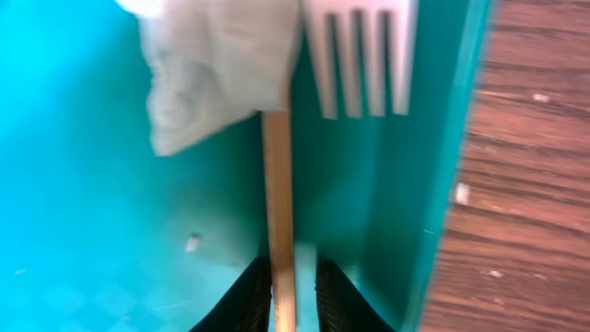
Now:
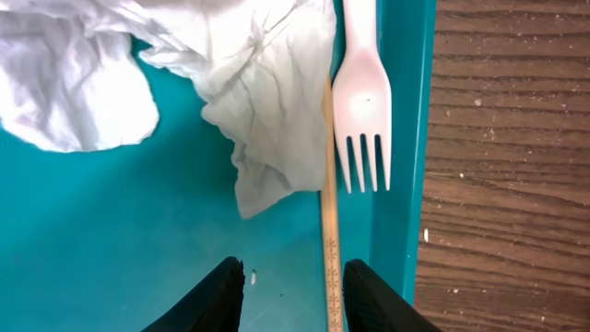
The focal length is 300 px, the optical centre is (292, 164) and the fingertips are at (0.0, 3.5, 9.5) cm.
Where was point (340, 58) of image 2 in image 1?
out of view
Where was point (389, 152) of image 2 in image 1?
[407, 44]
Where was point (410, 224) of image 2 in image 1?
[440, 180]
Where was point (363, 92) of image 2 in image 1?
out of view
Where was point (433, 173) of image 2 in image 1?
[489, 93]
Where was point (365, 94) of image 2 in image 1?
out of view
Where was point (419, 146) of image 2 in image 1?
[470, 33]
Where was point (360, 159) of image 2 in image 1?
[350, 55]
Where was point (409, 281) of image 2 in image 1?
[426, 268]
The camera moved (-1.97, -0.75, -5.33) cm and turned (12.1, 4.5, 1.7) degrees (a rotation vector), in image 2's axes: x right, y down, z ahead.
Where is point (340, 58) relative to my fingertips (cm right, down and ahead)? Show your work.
Match in image 1: out of view, so can't triangulate
Estimated depth ≈ 12.4 cm
Right of the camera = (x - centre x) · depth / focal length = (340 - 292) · 12.4 / 300 = 2.0 cm
Down from the camera = (y - centre y) · depth / focal length = (58 - 164) · 12.4 / 300 = -4.4 cm
From the fingertips = (right, down, depth) - fingertips = (2.0, -4.4, 12.4) - (0.0, 3.5, 9.5) = (2.0, -7.9, 2.9) cm
Between the fingers? no
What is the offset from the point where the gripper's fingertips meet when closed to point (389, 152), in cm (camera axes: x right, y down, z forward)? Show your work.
Match in image 1: (407, 44)
Lens distortion: small
With the camera's turn undone = (407, 44) rotated by (-12.1, -4.5, -1.7) degrees = (372, 112)
Disparity in y = 112 - 152 = -40 px
Pixels from centre = 112 - 164 = -52 px
Depth = (focal length · move down - pixels from centre · move ahead) / disparity = (300 · (-0.75) - (-52) · (-5.33)) / (-40) = (-225 - 277.16) / (-40) = -502.16 / (-40) = 12.6 cm
Right of the camera = (x - centre x) · depth / focal length = (389 - 292) · 12.6 / 300 = 4.1 cm
Down from the camera = (y - centre y) · depth / focal length = (152 - 164) · 12.6 / 300 = -0.5 cm
From the fingertips = (right, down, depth) - fingertips = (4.1, -0.5, 12.6) - (0.0, 3.5, 9.5) = (4.1, -4.0, 3.1) cm
Between the fingers? no
